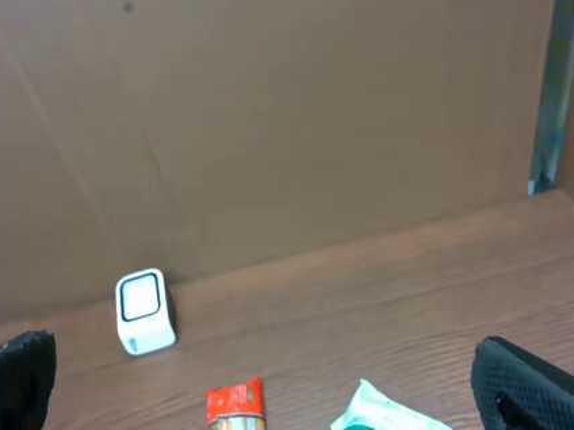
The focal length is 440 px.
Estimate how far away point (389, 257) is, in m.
0.815
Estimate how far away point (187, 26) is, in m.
0.636
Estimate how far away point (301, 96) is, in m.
0.713
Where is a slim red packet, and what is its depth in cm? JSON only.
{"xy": [236, 402], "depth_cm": 61.3}
